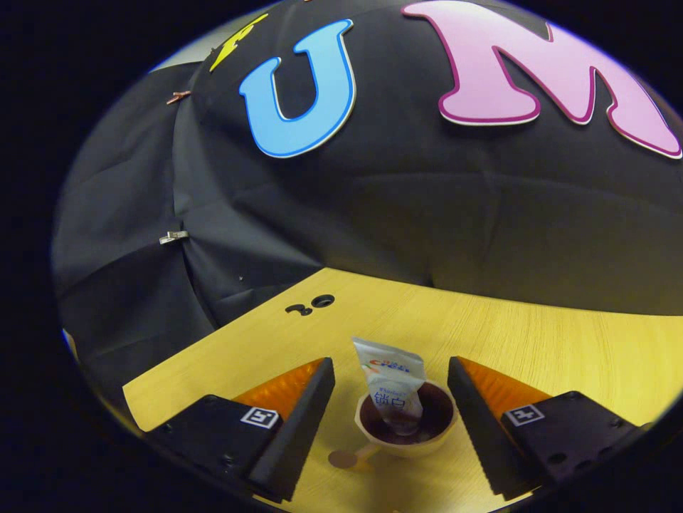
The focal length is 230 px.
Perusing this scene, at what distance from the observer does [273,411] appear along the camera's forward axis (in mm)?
74

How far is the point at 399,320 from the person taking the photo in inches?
14.41

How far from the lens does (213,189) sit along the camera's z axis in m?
0.587

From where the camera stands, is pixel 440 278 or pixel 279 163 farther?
pixel 279 163

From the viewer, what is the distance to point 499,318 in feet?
0.998

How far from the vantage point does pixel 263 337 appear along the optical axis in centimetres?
36.9

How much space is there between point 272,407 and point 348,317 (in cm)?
32.4

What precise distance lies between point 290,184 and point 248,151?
6.16 inches

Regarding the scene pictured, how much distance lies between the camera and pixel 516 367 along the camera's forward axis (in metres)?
0.204

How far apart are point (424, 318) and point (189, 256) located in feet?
2.664

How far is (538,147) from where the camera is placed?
0.159m

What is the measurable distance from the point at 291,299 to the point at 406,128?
0.427 m

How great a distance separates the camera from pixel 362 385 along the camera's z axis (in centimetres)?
24.8

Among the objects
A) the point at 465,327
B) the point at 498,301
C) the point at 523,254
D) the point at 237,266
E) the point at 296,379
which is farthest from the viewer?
the point at 237,266

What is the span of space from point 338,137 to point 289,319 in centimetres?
37.0

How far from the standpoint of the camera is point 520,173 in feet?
0.645

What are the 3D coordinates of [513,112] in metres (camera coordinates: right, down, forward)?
(0.177, -0.189, 0.153)

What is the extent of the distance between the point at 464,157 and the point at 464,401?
0.289 meters

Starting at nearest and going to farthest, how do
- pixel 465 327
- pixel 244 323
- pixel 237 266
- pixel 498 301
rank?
pixel 465 327
pixel 498 301
pixel 244 323
pixel 237 266

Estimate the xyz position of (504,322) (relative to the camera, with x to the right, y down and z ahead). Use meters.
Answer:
(0.262, 0.124, 0.292)

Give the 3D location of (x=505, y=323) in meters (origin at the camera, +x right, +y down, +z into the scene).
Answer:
(0.261, 0.126, 0.288)

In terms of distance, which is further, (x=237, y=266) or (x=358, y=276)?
(x=237, y=266)

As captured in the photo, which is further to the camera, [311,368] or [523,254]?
[523,254]
